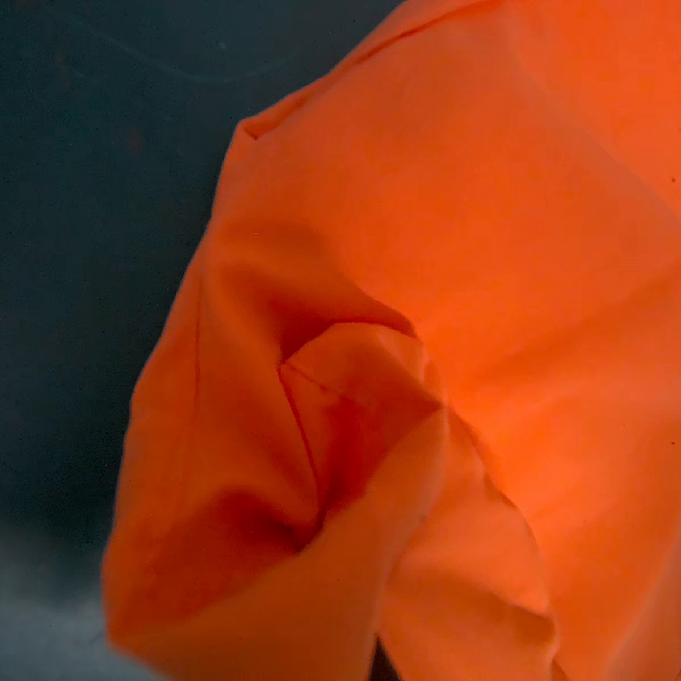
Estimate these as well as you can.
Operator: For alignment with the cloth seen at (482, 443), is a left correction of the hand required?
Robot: no
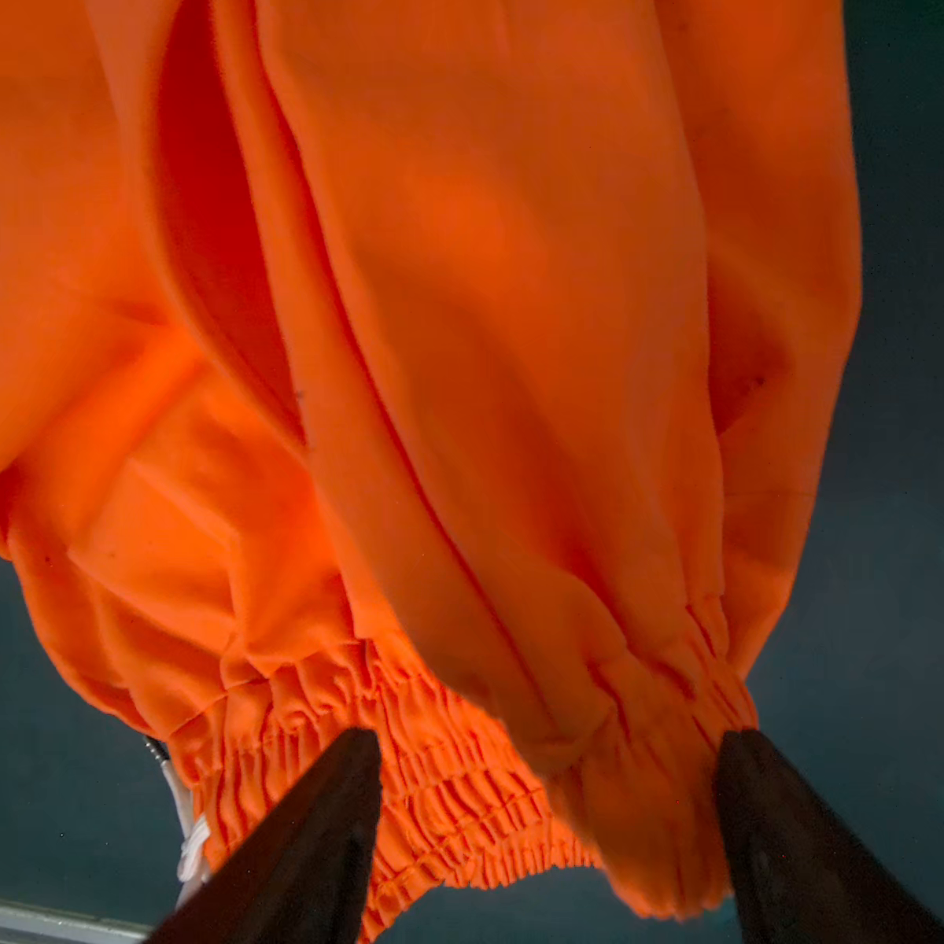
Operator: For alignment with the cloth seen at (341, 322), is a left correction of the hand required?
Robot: yes
